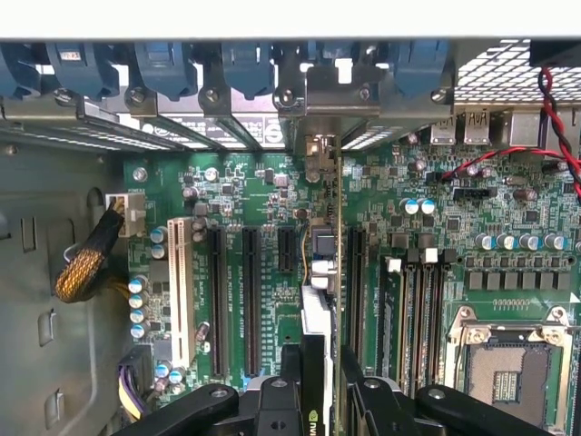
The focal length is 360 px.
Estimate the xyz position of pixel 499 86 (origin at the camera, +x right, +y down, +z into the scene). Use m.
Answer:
(0.083, -0.054, 0.140)

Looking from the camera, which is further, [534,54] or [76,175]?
[76,175]

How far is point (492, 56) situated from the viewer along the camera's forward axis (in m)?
0.108

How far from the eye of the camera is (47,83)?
93 millimetres

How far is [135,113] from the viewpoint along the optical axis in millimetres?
98

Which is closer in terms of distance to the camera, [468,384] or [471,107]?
[471,107]

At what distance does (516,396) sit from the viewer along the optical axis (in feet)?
0.715

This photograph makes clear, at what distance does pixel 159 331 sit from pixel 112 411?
5.2 cm

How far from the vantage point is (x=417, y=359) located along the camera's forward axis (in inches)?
8.45

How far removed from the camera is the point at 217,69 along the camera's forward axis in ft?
0.302

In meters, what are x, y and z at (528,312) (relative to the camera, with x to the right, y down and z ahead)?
(0.144, 0.055, 0.213)

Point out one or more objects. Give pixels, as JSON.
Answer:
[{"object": "gpu", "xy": [316, 322]}]

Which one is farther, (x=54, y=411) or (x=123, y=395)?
(x=123, y=395)

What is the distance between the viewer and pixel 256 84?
87 mm

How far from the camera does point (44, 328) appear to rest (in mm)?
153

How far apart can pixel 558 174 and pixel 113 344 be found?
0.910 feet

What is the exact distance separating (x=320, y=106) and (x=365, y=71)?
0.015 metres

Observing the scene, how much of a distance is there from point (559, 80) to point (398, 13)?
0.114 meters
